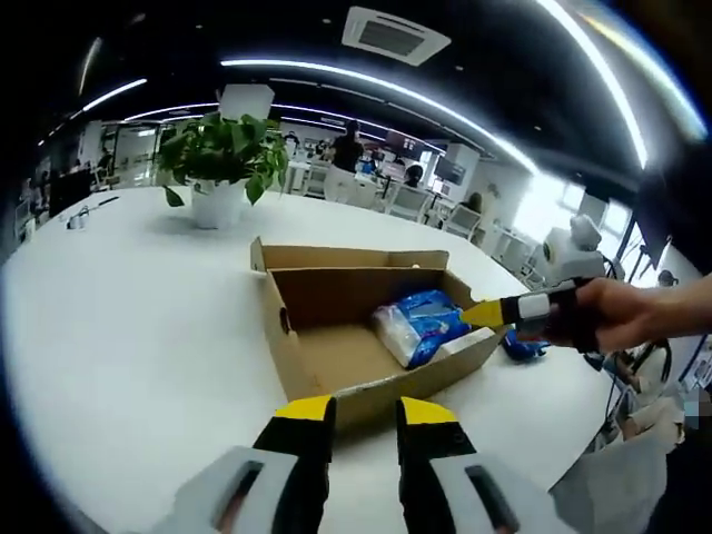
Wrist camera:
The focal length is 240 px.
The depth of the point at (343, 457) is 16.8 centimetres.
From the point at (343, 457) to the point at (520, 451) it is 22.5 centimetres.
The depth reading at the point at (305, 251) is 40.1 centimetres.
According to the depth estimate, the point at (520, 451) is 19.4 centimetres from the camera.
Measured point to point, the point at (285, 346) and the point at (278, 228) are 47.3 centimetres apart.
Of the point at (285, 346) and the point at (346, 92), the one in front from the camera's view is the point at (285, 346).
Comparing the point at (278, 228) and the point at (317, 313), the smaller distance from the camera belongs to the point at (317, 313).
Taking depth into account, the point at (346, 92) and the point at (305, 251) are 511.0 centimetres apart.
